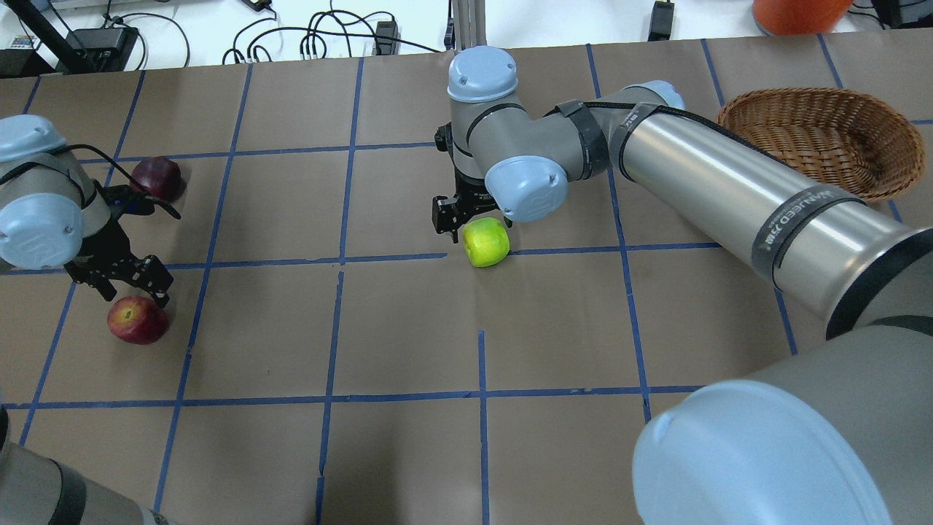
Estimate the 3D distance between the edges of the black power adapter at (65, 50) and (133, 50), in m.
0.143
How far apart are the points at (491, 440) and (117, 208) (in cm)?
63.5
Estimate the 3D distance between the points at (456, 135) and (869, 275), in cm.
43.7
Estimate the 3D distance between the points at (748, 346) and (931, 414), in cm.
65.8
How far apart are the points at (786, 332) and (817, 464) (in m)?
0.714
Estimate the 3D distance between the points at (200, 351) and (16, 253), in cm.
34.1
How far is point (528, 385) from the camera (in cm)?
78.8
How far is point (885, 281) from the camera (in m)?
0.277
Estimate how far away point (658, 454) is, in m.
0.238
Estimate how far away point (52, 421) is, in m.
0.801
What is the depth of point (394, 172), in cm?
96.3
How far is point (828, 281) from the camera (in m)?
0.312
